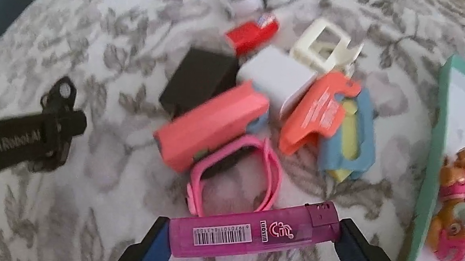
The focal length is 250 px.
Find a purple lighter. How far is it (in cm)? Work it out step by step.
Pixel: (275, 229)
Opposite edges: (252, 212), (256, 252)
Apparent size = √((256 − 252)² + (252 − 212)²) = 40 px
Real size ≈ 1.8 cm
Depth = focal length × real size / apparent size = 250 × 1.8 / 40 = 11.2 cm
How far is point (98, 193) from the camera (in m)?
0.16
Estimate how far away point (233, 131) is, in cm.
14.7
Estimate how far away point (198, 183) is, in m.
0.15
